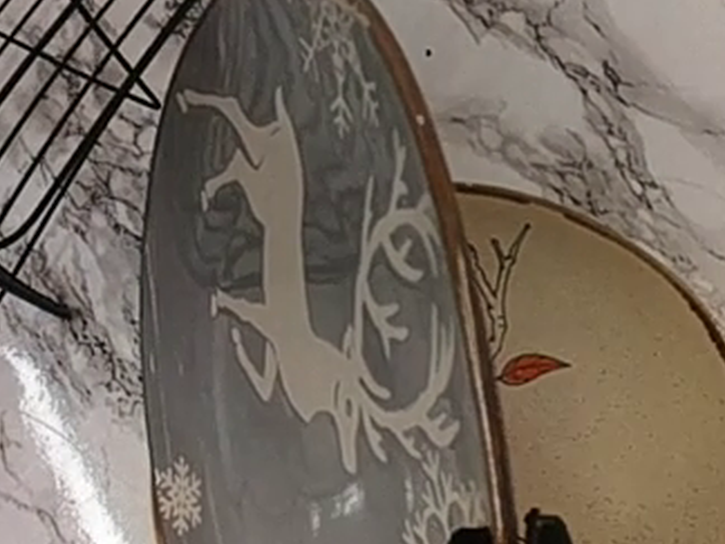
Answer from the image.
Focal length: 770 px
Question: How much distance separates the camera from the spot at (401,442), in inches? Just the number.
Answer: 5.1

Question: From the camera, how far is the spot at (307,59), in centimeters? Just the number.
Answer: 14.9

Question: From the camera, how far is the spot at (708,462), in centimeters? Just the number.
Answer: 21.3

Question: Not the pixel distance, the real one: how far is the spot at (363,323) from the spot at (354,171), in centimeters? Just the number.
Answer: 2.8

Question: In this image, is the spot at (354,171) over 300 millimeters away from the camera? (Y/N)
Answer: N.

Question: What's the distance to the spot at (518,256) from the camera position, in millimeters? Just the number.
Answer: 260

